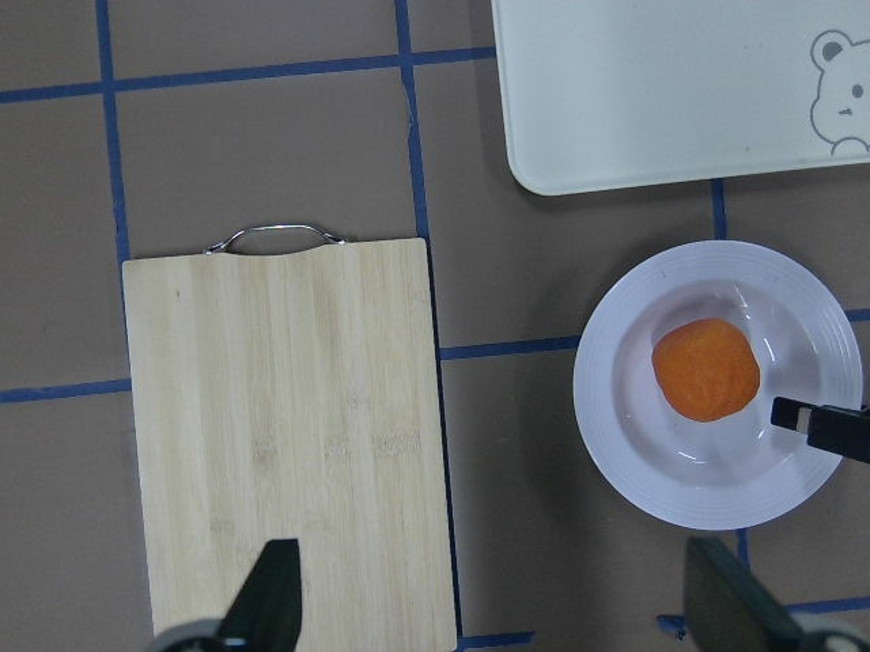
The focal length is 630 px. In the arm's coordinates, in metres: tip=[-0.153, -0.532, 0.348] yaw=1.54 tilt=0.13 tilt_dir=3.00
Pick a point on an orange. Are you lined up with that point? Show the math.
Orange: pixel (704, 366)
Spot straight below the gripper: (451, 407)
Error right in the image ~ 0.180 m
Error up in the image ~ 0.034 m
Image right, in the arm's axes = (cos(yaw), sin(yaw)) = (cos(1.54), sin(1.54)) = (0.031, 1.000)
Image up, in the arm's axes = (-sin(yaw), cos(yaw)) = (-1.000, 0.031)
Move = error right * image right + error up * image up = 0.180 * (0.031, 1.000) + 0.034 * (-1.000, 0.031) = (-0.028, 0.181) m
Goal = tip + move = (-0.153, -0.532) + (-0.028, 0.181) = (-0.181, -0.351) m
Length of the move = sqrt((-0.028)**2 + 0.181**2) = 0.183 m
Lined up (within 0.02 m)? 0.183 >= 0.02, so no
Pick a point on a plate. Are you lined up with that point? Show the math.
Plate: pixel (736, 472)
Spot straight below the gripper: (451, 407)
Error right in the image ~ 0.225 m
Error up in the image ~ -0.054 m
Image right, in the arm's axes = (cos(yaw), sin(yaw)) = (cos(1.54), sin(1.54)) = (0.031, 1.000)
Image up, in the arm's axes = (-sin(yaw), cos(yaw)) = (-1.000, 0.031)
Move = error right * image right + error up * image up = 0.225 * (0.031, 1.000) + (-0.054) * (-1.000, 0.031) = (0.061, 0.223) m
Goal = tip + move = (-0.153, -0.532) + (0.061, 0.223) = (-0.092, -0.309) m
Length of the move = sqrt(0.061**2 + 0.223**2) = 0.231 m
Lined up (within 0.02 m)? 0.231 >= 0.02, so no
